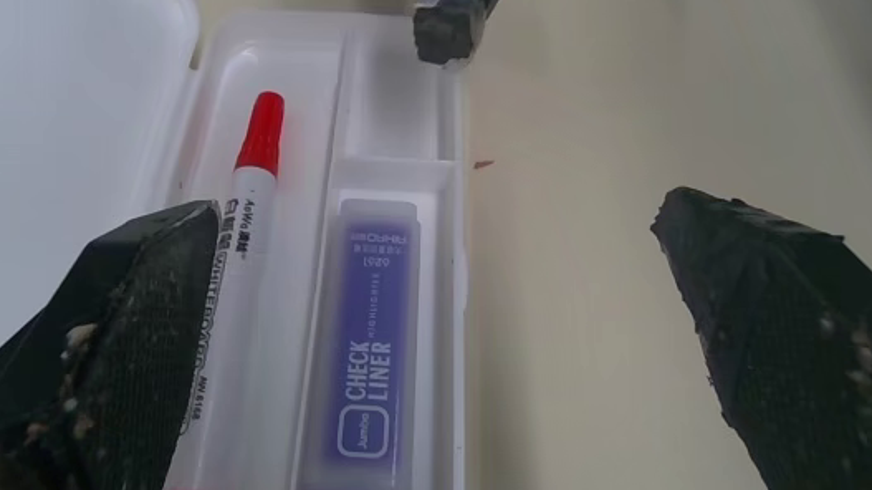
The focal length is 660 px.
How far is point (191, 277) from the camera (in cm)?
9.2
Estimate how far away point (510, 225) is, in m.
0.203
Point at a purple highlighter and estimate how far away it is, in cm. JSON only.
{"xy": [354, 475], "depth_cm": 15.2}
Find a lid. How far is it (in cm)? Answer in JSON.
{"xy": [28, 45], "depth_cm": 17.9}
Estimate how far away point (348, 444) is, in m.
0.155
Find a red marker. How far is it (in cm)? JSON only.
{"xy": [209, 444], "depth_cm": 15.7}
